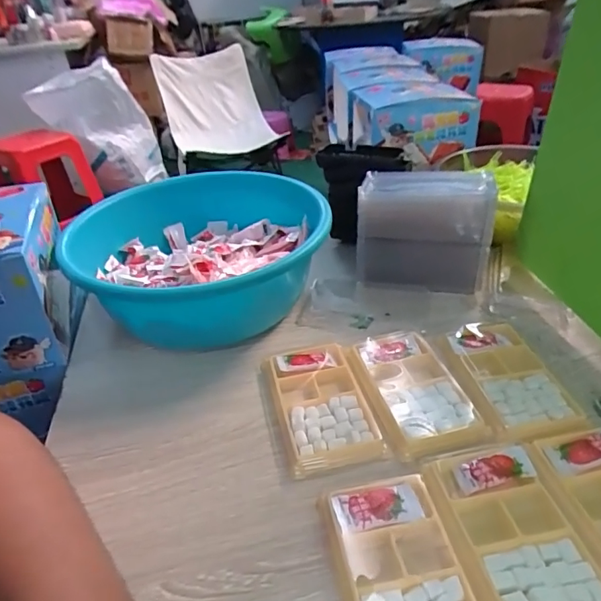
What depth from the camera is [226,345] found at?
1.702 feet

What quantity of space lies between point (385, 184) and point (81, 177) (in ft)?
7.593

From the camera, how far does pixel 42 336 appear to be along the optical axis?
1.589 ft

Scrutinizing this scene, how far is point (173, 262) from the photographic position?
0.545m

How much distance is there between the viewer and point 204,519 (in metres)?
0.361

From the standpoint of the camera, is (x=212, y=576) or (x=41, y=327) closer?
(x=212, y=576)

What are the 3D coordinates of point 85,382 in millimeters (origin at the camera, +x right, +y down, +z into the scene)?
(-212, 80, 490)

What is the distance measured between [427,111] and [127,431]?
590 millimetres

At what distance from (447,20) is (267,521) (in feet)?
8.350

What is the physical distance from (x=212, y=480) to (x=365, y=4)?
1.948 meters

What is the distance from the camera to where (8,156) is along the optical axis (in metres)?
2.104

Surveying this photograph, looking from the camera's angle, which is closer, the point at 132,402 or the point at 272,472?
the point at 272,472

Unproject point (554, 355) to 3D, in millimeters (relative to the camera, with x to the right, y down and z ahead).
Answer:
(244, 53, 478)

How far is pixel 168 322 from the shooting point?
0.479 metres

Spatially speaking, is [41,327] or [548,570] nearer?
[548,570]

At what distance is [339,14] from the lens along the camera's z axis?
1.874 m

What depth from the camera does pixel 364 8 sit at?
6.036 ft

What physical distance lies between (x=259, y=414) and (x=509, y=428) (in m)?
0.208

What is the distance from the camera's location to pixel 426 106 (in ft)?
2.356

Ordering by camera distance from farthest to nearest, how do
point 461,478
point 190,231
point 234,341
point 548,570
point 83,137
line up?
point 83,137
point 190,231
point 234,341
point 461,478
point 548,570

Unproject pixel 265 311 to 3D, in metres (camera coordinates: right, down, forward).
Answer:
(-0.036, 0.011, 0.506)

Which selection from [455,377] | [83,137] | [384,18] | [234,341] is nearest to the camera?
[455,377]

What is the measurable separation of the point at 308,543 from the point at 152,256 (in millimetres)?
389
